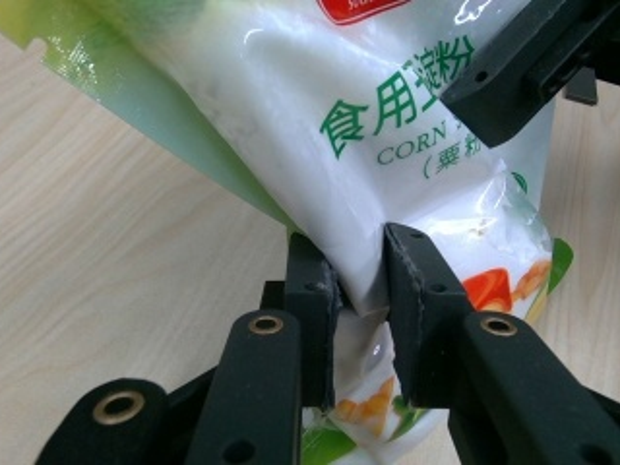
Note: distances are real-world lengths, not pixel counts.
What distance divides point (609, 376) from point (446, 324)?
13.8 cm

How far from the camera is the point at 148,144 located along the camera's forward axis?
22.4cm

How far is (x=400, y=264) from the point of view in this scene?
0.08m

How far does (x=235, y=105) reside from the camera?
77mm

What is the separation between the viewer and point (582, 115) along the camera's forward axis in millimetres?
270

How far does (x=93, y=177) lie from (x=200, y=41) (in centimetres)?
16.1

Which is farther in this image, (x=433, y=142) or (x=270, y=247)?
(x=270, y=247)

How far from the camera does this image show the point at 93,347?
158mm

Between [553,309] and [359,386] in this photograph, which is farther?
[553,309]

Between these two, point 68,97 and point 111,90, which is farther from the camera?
point 68,97

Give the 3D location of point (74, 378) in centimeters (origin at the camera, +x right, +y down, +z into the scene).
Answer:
(-8.4, 5.2, 15.0)

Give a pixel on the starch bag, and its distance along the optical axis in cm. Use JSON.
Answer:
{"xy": [413, 124], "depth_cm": 8.9}

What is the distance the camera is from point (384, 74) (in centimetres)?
8.5

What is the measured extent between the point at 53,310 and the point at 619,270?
0.25 metres

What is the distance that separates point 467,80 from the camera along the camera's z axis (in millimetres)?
95

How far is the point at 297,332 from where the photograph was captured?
68 millimetres

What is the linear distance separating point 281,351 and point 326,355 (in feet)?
0.06

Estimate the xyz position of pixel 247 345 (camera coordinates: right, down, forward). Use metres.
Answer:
(-0.010, 0.017, 0.064)
